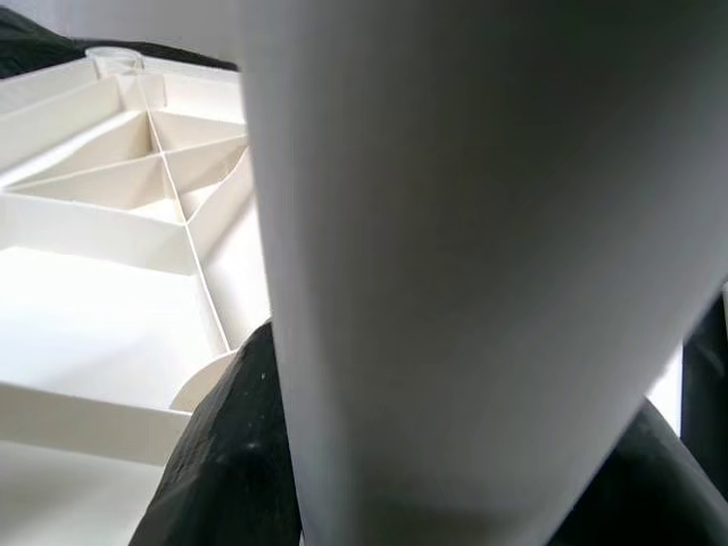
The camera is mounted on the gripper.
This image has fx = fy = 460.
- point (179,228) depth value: 23.8 cm
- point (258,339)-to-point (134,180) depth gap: 21.5 cm
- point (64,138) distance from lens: 33.2 cm
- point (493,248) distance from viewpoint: 4.6 cm
